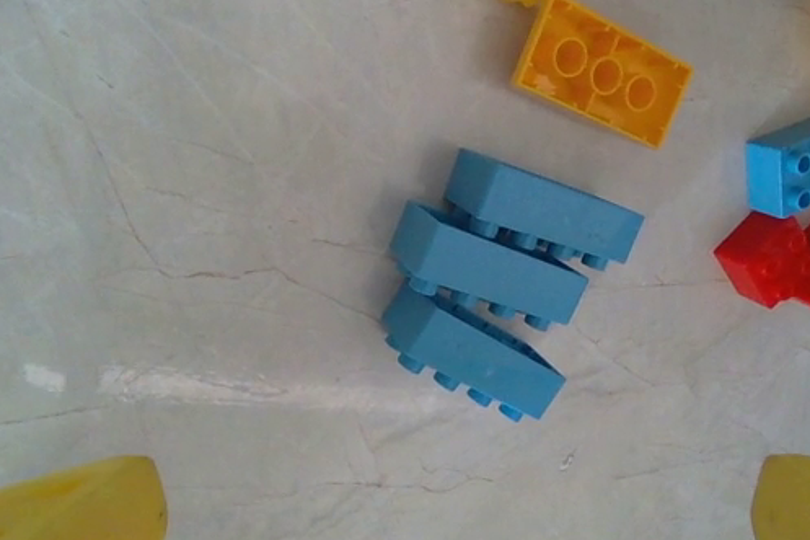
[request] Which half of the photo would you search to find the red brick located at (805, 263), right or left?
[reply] right
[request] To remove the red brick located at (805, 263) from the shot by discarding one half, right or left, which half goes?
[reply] right
